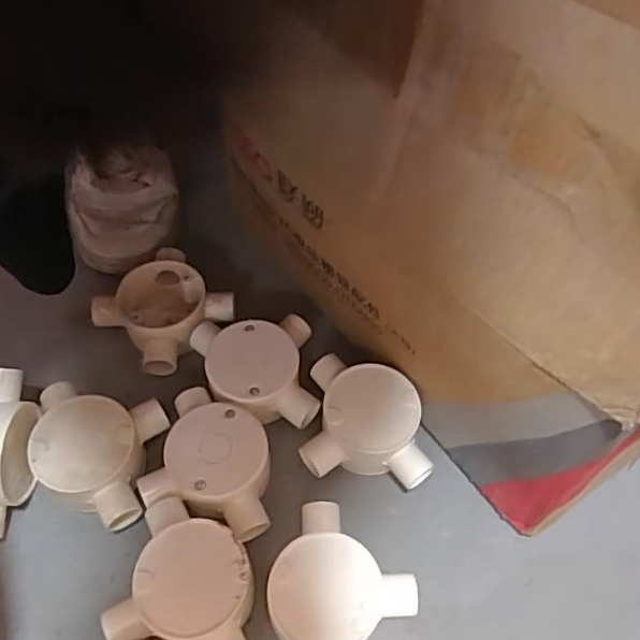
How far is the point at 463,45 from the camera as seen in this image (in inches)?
9.49

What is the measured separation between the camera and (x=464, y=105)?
9.94 inches

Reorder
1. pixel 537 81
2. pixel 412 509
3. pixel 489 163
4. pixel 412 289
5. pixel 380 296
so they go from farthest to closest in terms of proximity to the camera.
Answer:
pixel 412 509
pixel 380 296
pixel 412 289
pixel 489 163
pixel 537 81

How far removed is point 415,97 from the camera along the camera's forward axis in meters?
0.268

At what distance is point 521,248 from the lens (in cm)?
26.1

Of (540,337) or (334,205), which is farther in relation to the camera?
(334,205)

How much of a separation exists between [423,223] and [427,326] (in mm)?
67

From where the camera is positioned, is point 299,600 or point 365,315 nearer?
point 299,600

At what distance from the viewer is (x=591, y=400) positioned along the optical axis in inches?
10.47

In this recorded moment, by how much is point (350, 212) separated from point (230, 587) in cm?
21.7

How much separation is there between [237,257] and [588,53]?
343 mm

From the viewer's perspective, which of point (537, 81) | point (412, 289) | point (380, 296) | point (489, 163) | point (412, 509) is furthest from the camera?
point (412, 509)

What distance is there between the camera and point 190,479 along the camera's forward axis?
14.62 inches

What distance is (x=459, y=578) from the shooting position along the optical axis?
382mm

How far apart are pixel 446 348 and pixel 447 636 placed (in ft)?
0.580

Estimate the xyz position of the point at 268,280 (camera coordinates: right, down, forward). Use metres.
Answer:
(-0.042, -0.032, 0.498)

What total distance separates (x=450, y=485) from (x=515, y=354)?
0.537 feet

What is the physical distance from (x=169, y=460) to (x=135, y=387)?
0.095 m

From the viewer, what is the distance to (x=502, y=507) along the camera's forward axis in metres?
0.395

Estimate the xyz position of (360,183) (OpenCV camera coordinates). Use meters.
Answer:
(0.021, -0.071, 0.314)

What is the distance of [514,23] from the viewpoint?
22.2cm

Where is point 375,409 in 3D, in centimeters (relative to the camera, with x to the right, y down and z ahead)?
(3.6, 5.9, 39.9)

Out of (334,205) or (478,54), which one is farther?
(334,205)
